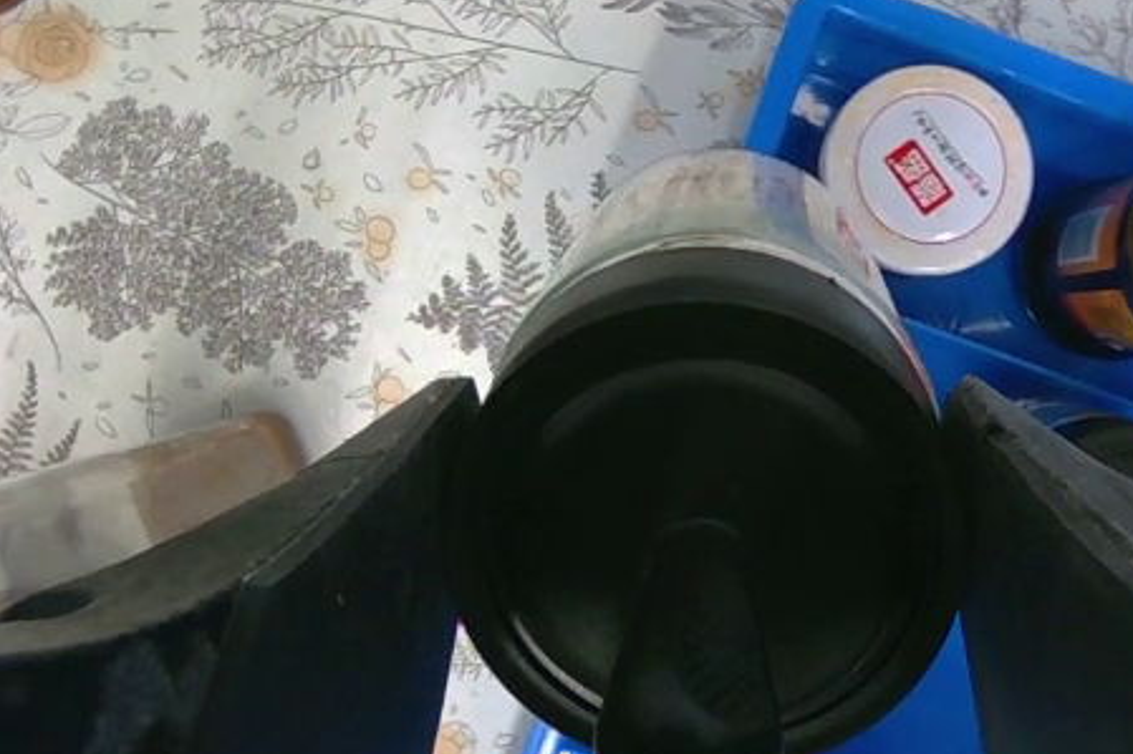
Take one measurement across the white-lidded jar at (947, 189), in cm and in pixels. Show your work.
Actual span ≈ 6.0 cm
Opposite edges: (876, 81), (990, 253)
Span in the image = √((990 - 876)² + (253 - 81)²) = 206 px
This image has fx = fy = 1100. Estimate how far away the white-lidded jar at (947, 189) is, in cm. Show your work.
Distance from the camera = focal length × actual span / span in the image = 1100 × 6.0 / 206 = 32.0 cm
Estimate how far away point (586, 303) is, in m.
0.124
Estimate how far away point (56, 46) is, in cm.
40.7
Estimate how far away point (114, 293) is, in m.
0.404
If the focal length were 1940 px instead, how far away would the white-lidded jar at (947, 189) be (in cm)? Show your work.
Distance from the camera = focal length × actual span / span in the image = 1940 × 6.0 / 206 = 56.5 cm
